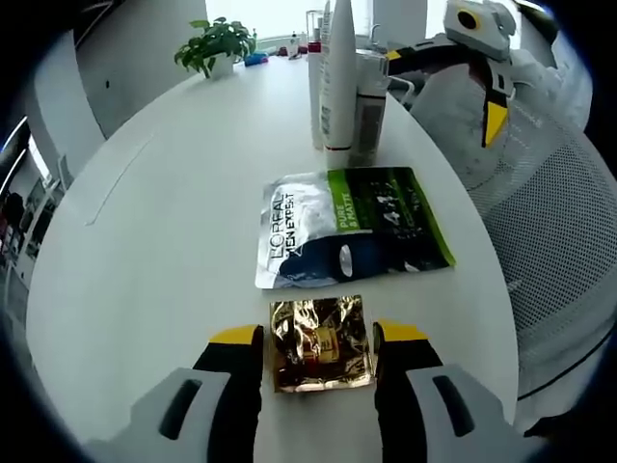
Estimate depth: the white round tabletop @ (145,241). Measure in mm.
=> 170
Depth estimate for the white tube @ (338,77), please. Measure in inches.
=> 4.8
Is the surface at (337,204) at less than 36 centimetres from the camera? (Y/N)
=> Y
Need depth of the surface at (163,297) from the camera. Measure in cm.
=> 13.6
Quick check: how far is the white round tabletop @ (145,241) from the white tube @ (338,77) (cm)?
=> 24.6
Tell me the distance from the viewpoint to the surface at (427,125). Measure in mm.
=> 271
